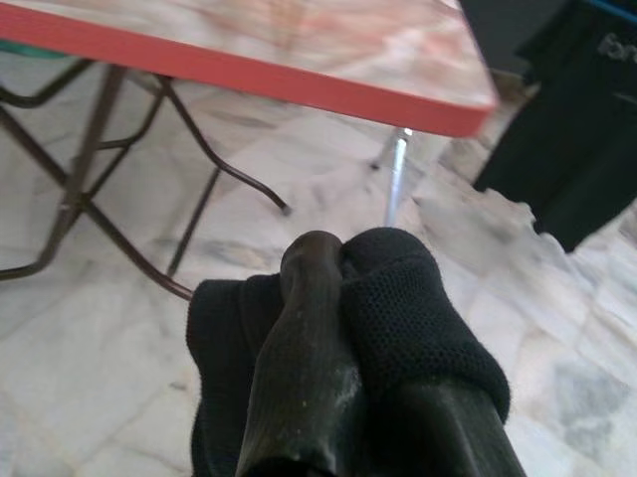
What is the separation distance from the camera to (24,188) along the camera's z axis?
3.203 ft

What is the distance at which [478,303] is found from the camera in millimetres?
1044

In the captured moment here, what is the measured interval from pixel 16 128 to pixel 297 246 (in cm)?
58.8

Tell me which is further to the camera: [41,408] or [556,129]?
[556,129]

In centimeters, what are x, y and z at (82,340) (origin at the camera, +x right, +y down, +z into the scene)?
(-46.8, 20.0, 76.8)

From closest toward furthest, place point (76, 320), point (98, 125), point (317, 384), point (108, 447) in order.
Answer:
1. point (317, 384)
2. point (98, 125)
3. point (108, 447)
4. point (76, 320)

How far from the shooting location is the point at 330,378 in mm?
60

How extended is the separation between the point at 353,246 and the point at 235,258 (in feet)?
2.928

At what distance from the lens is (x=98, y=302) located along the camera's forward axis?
0.824 metres

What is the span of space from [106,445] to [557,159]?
1127mm

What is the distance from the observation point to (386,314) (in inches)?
2.51

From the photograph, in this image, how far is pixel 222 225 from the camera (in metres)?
1.023

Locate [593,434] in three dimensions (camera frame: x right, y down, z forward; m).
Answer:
(0.606, 0.439, 0.879)

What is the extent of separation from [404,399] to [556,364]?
1.113 meters

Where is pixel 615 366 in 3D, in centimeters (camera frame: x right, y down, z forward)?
(74.9, 32.7, 100.7)

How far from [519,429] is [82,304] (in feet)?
3.159

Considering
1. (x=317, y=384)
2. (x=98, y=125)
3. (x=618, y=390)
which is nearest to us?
(x=317, y=384)

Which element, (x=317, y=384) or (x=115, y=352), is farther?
(x=115, y=352)

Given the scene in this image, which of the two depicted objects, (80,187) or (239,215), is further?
(239,215)

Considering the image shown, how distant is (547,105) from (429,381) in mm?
1063

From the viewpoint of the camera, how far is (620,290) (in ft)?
3.907

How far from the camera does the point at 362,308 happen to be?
0.066 meters

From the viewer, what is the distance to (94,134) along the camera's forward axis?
0.490 metres
